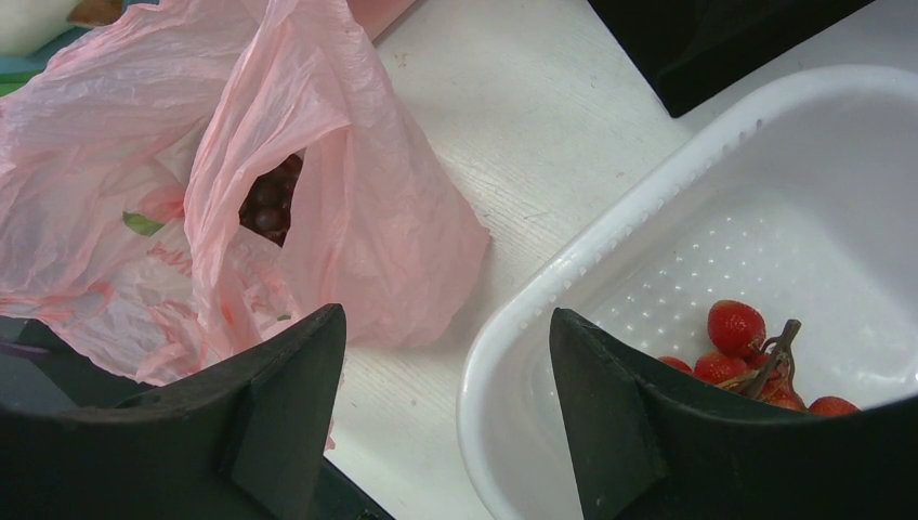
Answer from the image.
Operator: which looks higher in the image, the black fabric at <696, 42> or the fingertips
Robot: In the image, the black fabric at <696, 42> appears higher than the fingertips.
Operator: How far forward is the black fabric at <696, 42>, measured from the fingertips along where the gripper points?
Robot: 9.7 in more.
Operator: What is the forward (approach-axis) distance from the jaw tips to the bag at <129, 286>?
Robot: It's 5.1 in.
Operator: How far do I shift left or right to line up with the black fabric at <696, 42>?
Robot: Just about 6.9 in to the right.
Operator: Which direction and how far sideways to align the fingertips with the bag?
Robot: Close to 9.6 in to the left.
